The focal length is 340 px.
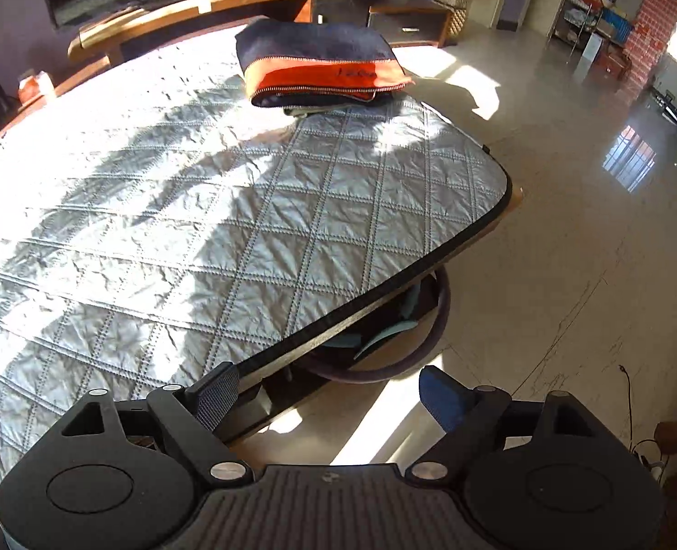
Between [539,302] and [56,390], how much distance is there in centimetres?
93.2

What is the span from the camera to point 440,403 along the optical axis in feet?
0.342

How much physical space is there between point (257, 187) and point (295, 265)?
3.87 inches

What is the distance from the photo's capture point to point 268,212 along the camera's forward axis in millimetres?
296

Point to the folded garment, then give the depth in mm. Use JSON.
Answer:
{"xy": [318, 68], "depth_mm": 340}

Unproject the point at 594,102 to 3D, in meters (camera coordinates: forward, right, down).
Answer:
(1.689, 1.830, -1.259)

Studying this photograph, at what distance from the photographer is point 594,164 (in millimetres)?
1176

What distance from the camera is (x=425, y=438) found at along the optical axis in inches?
21.95

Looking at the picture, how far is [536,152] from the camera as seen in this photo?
111.9 cm

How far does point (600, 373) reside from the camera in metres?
0.663

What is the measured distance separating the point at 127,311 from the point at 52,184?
252 millimetres

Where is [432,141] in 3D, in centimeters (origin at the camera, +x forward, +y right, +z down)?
(37.8, 11.3, -16.1)

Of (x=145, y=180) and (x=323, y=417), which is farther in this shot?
(x=323, y=417)

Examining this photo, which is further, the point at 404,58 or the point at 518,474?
the point at 404,58

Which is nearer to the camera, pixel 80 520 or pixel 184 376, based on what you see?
pixel 80 520

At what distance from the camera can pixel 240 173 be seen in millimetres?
320

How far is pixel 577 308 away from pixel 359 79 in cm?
80.7

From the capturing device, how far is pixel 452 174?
0.347m
